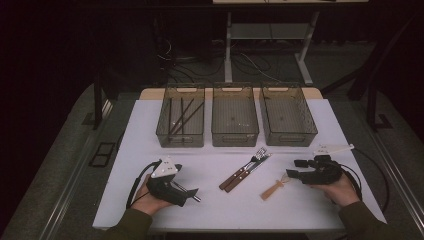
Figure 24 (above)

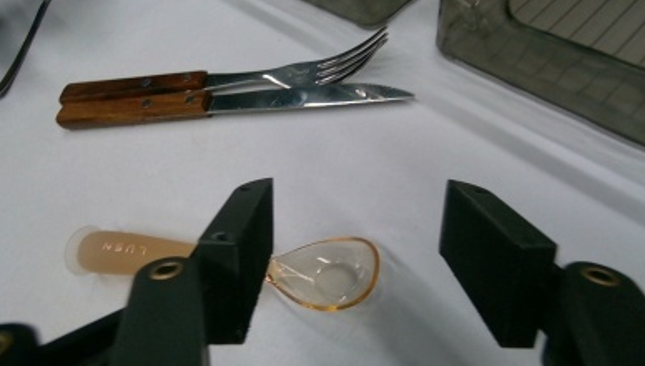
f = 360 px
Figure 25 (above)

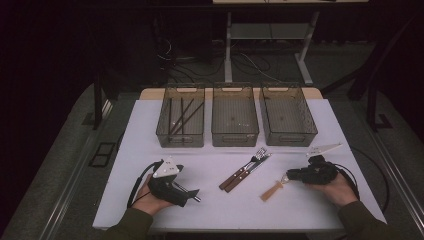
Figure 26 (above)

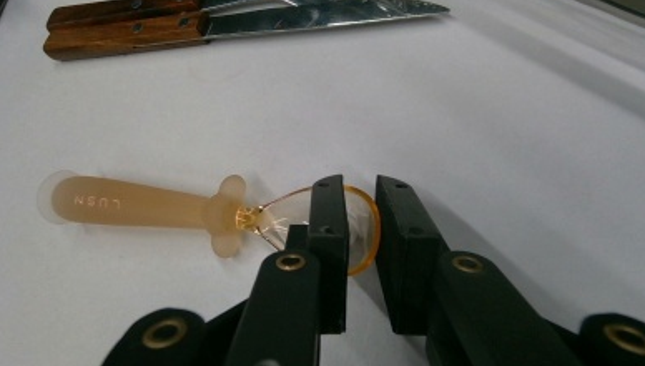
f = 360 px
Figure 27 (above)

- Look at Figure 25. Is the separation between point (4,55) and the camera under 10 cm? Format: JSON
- {"value": false}
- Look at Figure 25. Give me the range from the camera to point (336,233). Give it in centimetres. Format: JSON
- {"value_cm": 14.6}
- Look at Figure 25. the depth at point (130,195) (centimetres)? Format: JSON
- {"value_cm": 17.9}
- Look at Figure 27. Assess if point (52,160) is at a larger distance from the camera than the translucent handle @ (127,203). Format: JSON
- {"value": true}
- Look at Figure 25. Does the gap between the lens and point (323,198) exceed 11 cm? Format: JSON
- {"value": true}
